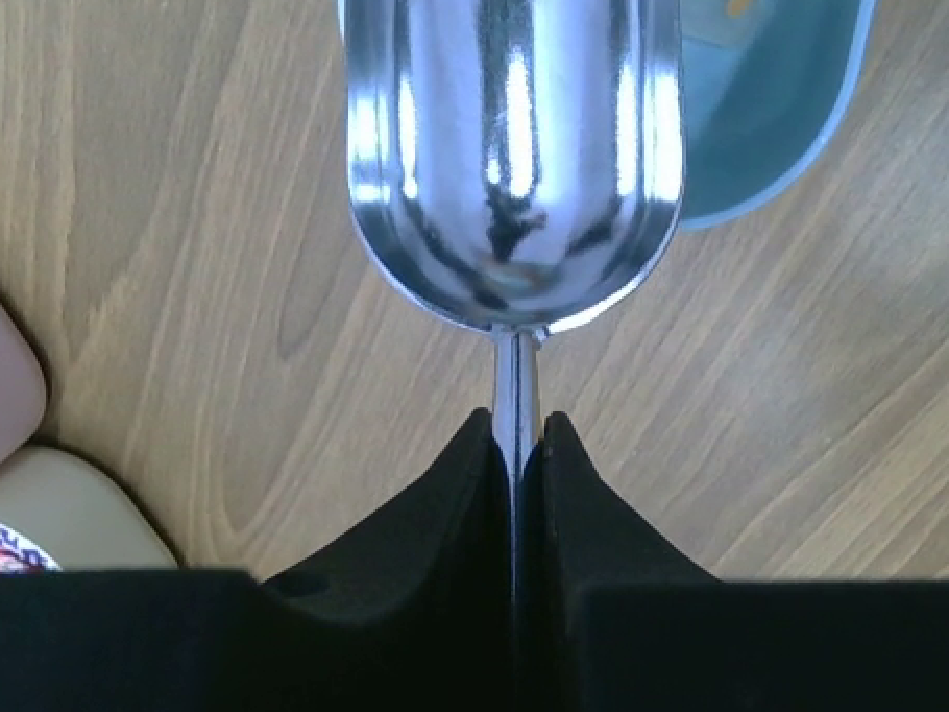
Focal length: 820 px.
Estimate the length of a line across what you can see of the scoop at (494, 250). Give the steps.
Physical size: about 4.5 cm
Edges: (371, 253), (663, 248)
Apparent size = sqrt((663 - 371)^2 + (253 - 248)^2) = 292 px
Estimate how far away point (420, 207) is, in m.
0.12
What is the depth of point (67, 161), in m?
0.25
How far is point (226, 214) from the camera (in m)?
0.25
